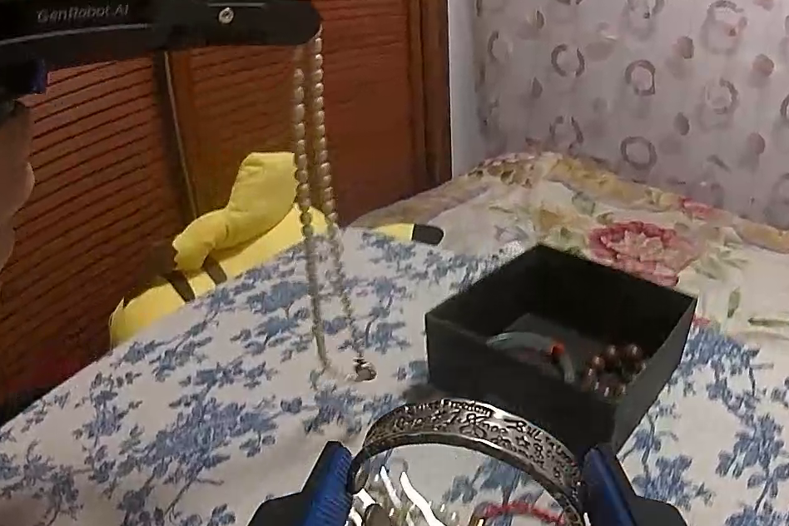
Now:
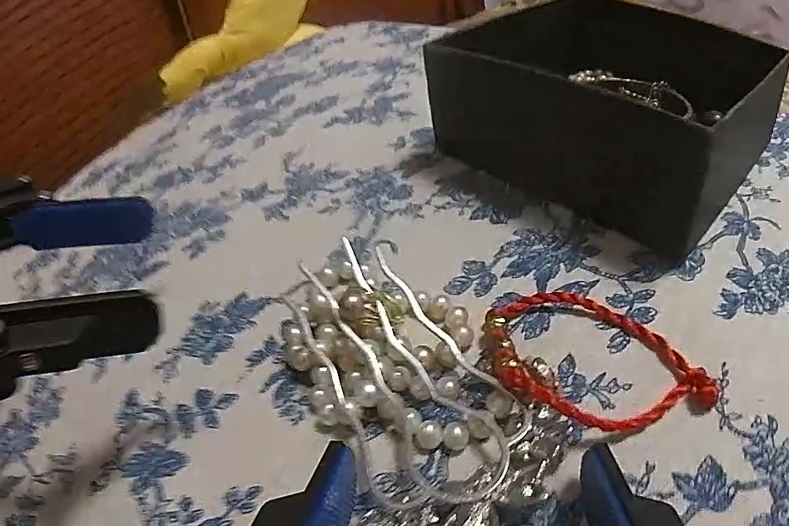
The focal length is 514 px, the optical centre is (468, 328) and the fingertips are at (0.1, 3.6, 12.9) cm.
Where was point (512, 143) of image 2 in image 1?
[486, 393]
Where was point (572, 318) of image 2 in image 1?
[525, 518]
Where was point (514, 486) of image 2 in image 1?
out of view
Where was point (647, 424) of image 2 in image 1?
out of view
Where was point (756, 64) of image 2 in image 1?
[670, 310]
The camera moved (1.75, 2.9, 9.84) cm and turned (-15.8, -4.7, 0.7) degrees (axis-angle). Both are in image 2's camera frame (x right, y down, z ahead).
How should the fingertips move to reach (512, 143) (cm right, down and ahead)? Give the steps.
Match in image 1: (486, 393)
Lens distortion: too large to triangulate
Estimated depth ≈ 19.8 cm
Right of the camera ≈ 1.8 cm
Down from the camera ≈ -7.5 cm
Offset = (right, down, depth) - fingertips = (1.8, -7.5, 19.8) - (0.1, 3.6, 12.9) = (1.7, -11.1, 6.9) cm
Between the fingers? no
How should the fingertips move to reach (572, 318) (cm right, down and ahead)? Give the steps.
Match in image 1: (525, 518)
Lens distortion: too large to triangulate
Estimated depth ≈ 16.6 cm
Right of the camera = (x - centre x) · depth / focal length = (572 - 468) · 16.6 / 514 = 3.4 cm
Down from the camera = (y - centre y) · depth / focal length = (318 - 328) · 16.6 / 514 = -0.3 cm
Offset = (right, down, depth) - fingertips = (3.4, -0.3, 16.6) - (0.1, 3.6, 12.9) = (3.3, -3.9, 3.7) cm
Between the fingers? no
